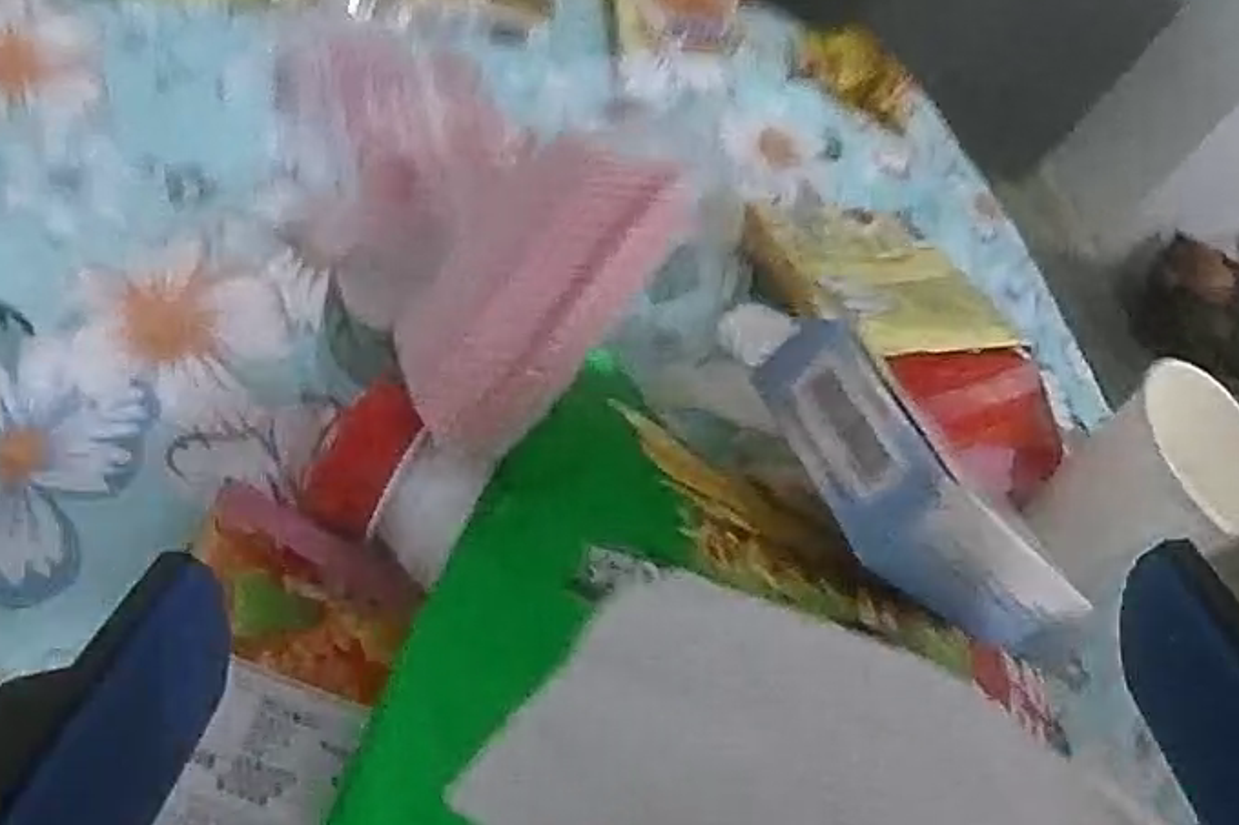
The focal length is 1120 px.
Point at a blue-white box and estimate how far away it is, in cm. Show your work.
Position in the image: (891, 499)
Endpoints: (852, 552), (950, 465)
Size in the image = √((950 − 852)² + (552 − 465)²) = 131 px
Actual size ≈ 3.2 cm
Depth = focal length × actual size / size in the image = 1120 × 3.2 / 131 = 27.4 cm
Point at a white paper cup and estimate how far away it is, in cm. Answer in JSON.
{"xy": [1187, 461], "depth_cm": 37.7}
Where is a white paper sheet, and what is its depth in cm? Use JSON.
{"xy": [815, 769], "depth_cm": 19.4}
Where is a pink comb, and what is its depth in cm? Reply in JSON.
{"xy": [547, 277], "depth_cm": 25.0}
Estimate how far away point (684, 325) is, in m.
0.393
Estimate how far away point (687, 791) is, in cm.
19.3
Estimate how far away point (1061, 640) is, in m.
0.325
